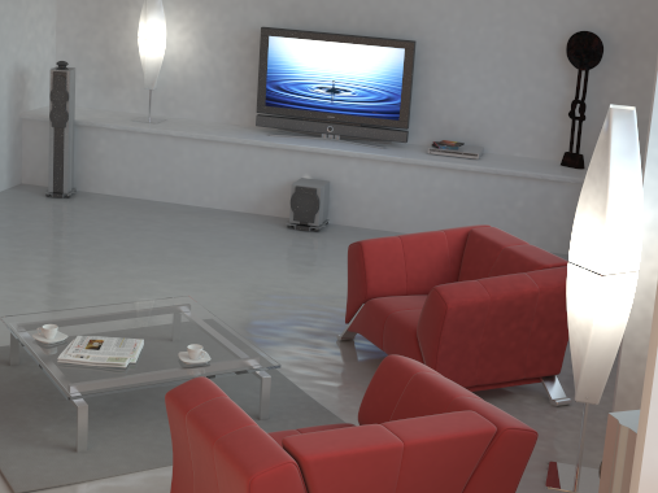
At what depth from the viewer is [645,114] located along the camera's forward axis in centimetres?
948

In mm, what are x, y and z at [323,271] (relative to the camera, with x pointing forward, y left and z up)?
(8428, 37, -182)

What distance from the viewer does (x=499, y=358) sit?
243 inches

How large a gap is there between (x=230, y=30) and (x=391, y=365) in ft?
19.5

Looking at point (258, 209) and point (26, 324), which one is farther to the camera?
point (258, 209)

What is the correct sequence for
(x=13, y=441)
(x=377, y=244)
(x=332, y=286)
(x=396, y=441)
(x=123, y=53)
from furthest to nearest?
(x=123, y=53)
(x=332, y=286)
(x=377, y=244)
(x=13, y=441)
(x=396, y=441)

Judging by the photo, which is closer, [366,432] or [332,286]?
[366,432]

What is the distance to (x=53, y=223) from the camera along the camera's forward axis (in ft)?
30.2

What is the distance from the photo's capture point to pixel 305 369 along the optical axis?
6591 mm

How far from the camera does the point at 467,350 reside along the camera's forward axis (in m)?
6.07

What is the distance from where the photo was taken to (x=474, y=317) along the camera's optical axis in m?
5.98

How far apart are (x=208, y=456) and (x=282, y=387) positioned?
212 cm

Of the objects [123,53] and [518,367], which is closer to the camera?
[518,367]

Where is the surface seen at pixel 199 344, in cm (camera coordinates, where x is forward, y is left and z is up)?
(604, 67, -51)

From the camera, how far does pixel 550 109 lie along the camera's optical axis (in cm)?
967

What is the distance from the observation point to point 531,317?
6160mm

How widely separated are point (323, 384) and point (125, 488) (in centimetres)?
156

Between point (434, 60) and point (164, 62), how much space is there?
249 centimetres

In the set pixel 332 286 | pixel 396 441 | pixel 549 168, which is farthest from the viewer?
pixel 549 168

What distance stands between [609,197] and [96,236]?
4965mm

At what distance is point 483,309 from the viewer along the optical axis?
19.6ft

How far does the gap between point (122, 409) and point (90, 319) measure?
25.1 inches

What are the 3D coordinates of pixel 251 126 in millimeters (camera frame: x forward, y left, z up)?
(10365, 703, 1086)
